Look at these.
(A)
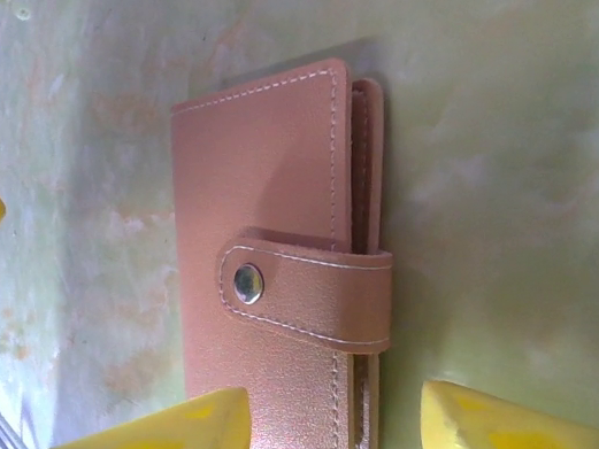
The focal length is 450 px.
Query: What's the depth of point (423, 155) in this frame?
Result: 0.100 m
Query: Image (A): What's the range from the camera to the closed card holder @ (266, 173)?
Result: 0.115 m
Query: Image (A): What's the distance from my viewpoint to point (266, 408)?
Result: 0.119 m
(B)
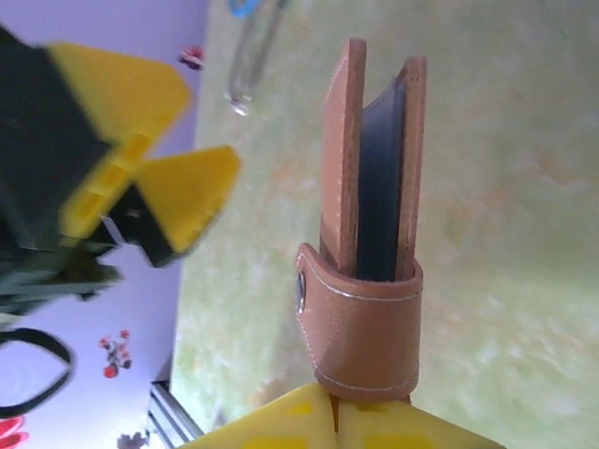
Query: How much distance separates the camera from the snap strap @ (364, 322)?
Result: 0.079 m
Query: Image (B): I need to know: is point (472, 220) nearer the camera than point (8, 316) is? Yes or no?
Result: no
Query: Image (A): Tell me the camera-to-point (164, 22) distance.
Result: 0.179 m
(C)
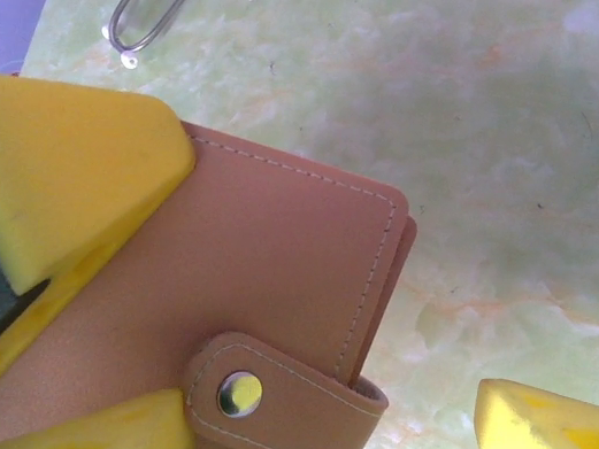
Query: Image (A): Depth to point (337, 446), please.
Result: 0.102 m
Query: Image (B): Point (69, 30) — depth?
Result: 0.617 m
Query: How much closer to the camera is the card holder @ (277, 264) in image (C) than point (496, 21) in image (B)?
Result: 0.131 m
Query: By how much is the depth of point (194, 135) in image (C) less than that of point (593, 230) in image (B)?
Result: 0.082 m
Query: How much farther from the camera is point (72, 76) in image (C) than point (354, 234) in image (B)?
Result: 0.313 m
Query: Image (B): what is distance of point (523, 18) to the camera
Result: 0.209 m
